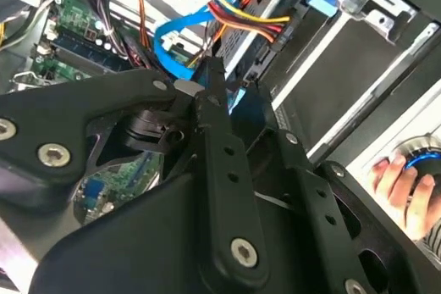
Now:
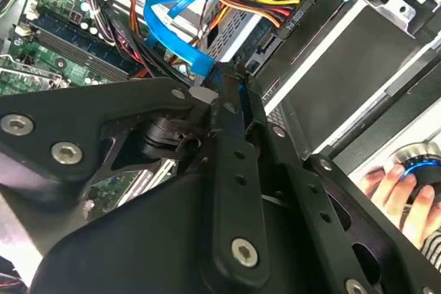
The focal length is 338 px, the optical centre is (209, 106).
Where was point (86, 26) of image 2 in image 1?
[101, 42]
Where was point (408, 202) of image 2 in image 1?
[410, 194]
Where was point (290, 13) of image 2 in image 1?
[282, 29]
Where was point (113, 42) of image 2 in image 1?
[126, 56]
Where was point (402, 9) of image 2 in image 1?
[381, 21]
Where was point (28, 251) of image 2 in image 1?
on the gripper
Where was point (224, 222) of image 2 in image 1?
on the gripper
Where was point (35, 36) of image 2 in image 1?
[54, 54]
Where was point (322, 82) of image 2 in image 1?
[320, 85]
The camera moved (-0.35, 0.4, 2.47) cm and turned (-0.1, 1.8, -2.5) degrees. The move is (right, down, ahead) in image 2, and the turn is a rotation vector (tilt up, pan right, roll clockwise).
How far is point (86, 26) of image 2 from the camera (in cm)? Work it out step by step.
Same point in image 1: (101, 42)
Lens distortion: small
With the camera's turn undone = (101, 42) rotated by (0.1, -1.8, 2.5) degrees = (92, 36)
Parallax in y = 36 - 26 = 10 px
Pixels from centre = 36 - 106 = -70 px
Depth = (focal length * move down - pixels from centre * move ahead) / parallax = (338 * 0.4 - (-70) * 2.47) / 10 = (135.2 - (-172.9)) / 10 = 308.1 / 10 = 30.8 cm
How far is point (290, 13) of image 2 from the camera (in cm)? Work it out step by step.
Same point in image 1: (282, 29)
Lens distortion: small
With the camera's turn undone = (282, 29) rotated by (0.1, -1.8, 2.5) degrees = (274, 32)
Parallax in y = 32 - 13 = 19 px
Pixels from centre = 32 - 106 = -74 px
Depth = (focal length * move down - pixels from centre * move ahead) / parallax = (338 * 0.4 - (-74) * 2.47) / 19 = (135.2 - (-182.78)) / 19 = 317.98 / 19 = 16.7 cm
